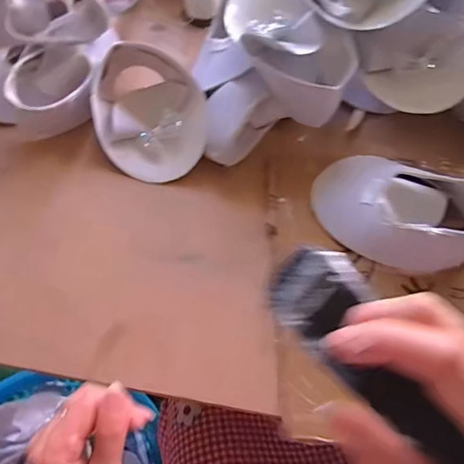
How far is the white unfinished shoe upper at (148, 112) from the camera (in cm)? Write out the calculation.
Edges: (148, 44), (148, 183)
True size ≈ 15.5 cm
Apparent size = 183 - 44 = 139 px
Focal length ≈ 450 px
Distance = focal length * true size / apparent size = 450 * 15.5 / 139 = 50.2 cm
